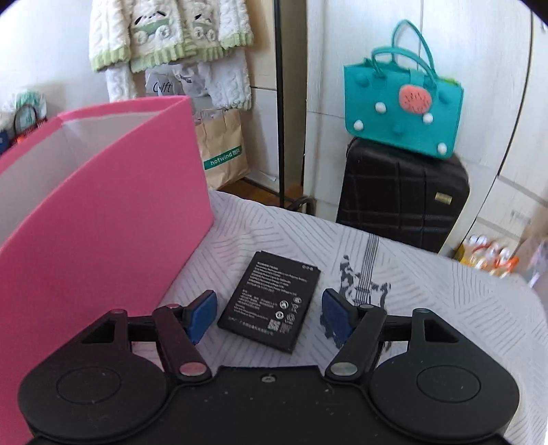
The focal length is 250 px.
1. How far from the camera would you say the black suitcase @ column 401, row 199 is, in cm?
Approx. 61.1 centimetres
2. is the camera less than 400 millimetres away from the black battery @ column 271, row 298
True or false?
True
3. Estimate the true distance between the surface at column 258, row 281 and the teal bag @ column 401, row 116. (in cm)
Approx. 58.6 centimetres
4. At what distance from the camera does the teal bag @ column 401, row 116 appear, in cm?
Approx. 51.4 centimetres
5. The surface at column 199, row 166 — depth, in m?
Approx. 0.166 metres
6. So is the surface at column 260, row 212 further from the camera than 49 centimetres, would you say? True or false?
False
